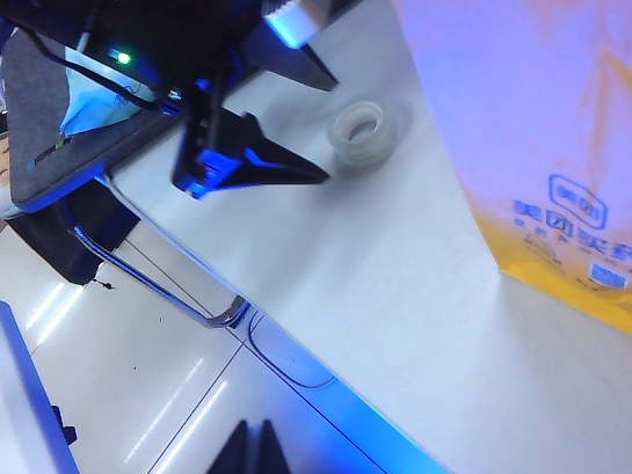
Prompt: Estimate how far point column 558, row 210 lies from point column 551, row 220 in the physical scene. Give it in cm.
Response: around 1.0 cm

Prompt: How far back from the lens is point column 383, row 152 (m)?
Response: around 0.354 m

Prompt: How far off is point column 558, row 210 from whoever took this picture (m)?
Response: around 0.177 m

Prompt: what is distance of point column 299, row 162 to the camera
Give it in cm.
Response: around 31.7 cm

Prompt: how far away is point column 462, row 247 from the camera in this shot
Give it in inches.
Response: around 11.9 in

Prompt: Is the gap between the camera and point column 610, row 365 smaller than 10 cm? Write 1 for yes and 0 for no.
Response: 0

